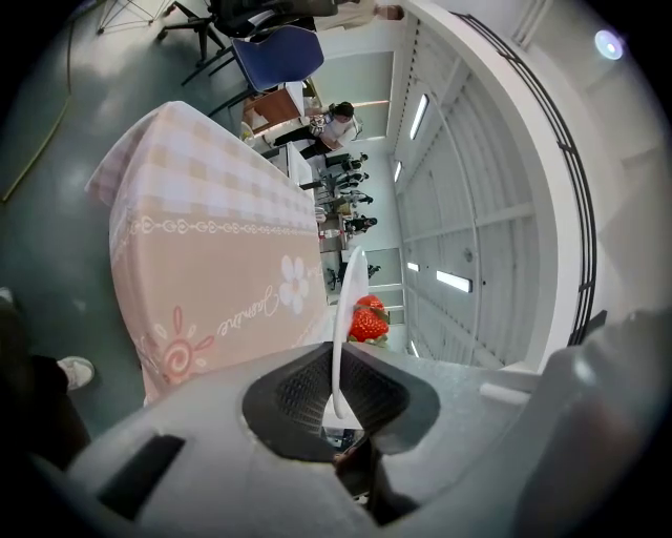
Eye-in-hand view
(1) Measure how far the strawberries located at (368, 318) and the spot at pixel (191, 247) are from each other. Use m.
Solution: 0.252 m
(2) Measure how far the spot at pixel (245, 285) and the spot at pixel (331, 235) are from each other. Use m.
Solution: 1.064 m
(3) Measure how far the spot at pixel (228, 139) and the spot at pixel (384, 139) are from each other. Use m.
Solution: 6.273 m
